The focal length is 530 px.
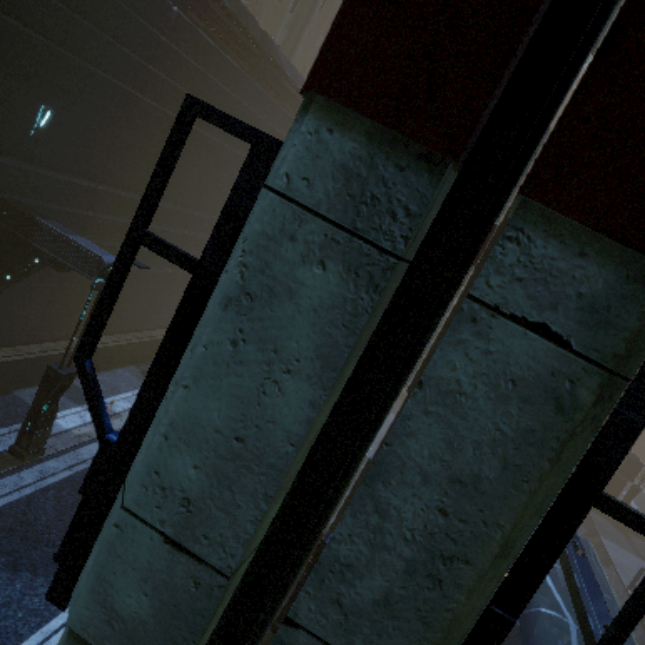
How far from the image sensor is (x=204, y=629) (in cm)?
315

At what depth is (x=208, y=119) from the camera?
128 inches

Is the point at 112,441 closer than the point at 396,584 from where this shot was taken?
No

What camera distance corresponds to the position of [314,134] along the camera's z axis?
2.73 metres

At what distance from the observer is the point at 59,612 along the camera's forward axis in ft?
32.9

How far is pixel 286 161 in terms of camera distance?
109 inches

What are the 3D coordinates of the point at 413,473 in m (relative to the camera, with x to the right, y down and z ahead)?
(0.48, 0.78, 2.67)

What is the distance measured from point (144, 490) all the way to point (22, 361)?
55.4 feet

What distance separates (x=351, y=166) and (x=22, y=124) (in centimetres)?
1515

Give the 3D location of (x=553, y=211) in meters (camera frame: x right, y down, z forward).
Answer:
(1.08, -0.51, 2.40)

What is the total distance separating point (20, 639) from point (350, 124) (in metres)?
10.5

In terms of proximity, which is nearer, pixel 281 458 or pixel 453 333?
pixel 453 333

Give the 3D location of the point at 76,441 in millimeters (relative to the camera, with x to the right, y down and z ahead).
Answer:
(-6612, 3291, 15030)

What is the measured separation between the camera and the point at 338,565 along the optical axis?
2818mm

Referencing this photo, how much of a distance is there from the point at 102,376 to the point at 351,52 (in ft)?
61.1

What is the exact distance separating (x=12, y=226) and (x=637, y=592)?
16318 millimetres

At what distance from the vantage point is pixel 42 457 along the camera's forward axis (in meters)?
13.9

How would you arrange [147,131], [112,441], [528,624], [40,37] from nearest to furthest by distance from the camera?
1. [112,441]
2. [528,624]
3. [40,37]
4. [147,131]

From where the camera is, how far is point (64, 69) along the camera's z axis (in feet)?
48.6

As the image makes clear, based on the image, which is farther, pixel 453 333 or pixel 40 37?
pixel 40 37

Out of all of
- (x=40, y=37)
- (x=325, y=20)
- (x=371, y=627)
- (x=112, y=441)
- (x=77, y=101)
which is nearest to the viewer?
(x=371, y=627)

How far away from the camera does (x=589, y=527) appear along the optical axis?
2974cm

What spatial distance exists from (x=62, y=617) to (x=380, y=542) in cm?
974
